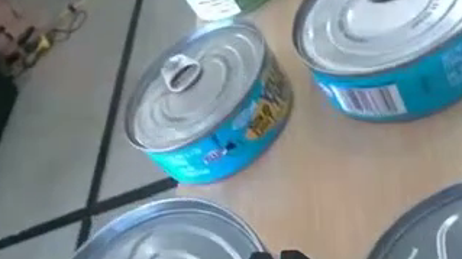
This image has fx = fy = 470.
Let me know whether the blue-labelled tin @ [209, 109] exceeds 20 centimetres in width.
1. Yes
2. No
2
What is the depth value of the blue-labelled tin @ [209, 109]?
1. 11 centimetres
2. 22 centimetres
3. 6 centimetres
2
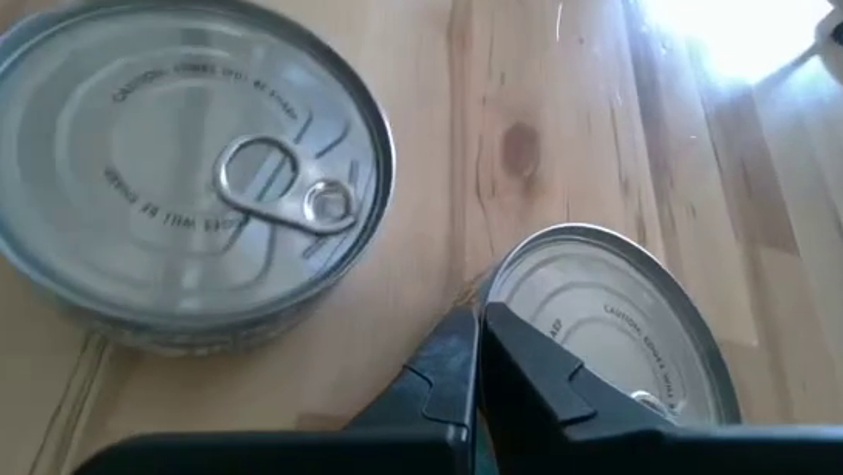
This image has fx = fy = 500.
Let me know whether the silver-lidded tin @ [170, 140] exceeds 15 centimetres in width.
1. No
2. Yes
1
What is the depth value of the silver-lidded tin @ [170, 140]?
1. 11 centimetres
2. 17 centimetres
1
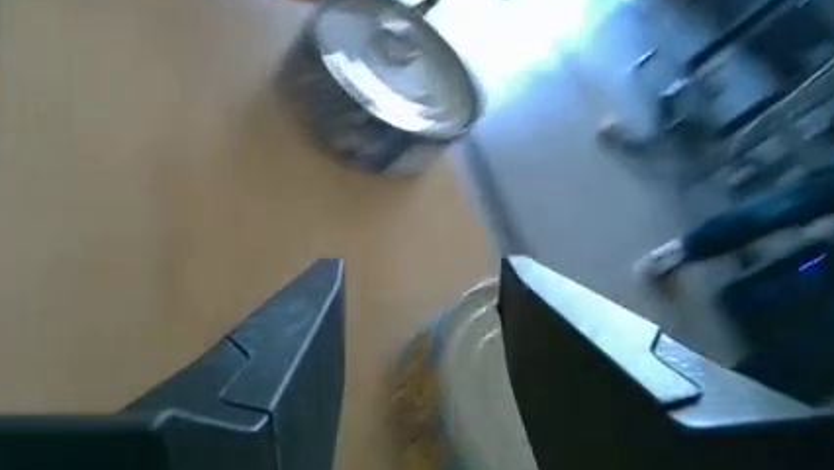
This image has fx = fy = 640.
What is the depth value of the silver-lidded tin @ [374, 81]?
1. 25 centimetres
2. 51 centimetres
1
